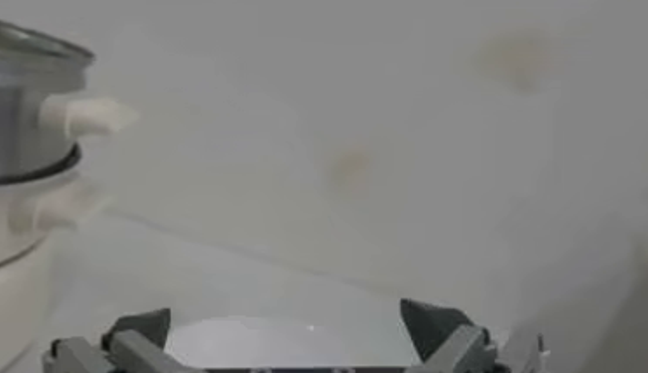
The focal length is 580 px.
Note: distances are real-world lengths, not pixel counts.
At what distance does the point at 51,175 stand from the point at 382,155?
1.494 feet

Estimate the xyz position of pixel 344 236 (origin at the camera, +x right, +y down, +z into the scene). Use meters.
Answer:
(0.023, 0.063, 0.743)

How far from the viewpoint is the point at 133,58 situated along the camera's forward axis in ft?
2.309

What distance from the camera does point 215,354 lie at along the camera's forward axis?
456 millimetres

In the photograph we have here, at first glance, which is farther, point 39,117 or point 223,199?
point 223,199

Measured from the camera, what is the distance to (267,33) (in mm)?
693

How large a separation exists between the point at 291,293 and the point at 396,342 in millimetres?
126

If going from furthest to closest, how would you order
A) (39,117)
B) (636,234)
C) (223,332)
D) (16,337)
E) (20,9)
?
1. (636,234)
2. (20,9)
3. (223,332)
4. (16,337)
5. (39,117)

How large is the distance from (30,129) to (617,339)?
0.760 m

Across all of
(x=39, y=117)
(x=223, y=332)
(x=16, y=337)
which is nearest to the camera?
(x=39, y=117)

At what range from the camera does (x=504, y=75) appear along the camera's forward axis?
71.2 cm

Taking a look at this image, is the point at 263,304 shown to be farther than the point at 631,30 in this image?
No

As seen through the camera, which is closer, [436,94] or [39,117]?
[39,117]

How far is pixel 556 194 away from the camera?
2.441 ft

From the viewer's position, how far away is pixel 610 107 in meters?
0.725

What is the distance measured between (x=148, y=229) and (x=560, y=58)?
54.2 centimetres

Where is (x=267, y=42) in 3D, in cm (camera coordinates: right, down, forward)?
(-7.0, -17.5, 69.4)

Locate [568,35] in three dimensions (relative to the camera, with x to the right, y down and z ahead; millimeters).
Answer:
(285, -177, 705)

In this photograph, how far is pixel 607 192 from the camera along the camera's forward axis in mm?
746

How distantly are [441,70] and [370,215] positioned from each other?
197 mm

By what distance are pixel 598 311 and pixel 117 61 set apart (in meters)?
0.695

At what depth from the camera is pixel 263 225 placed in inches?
28.94

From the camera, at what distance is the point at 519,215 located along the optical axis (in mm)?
748
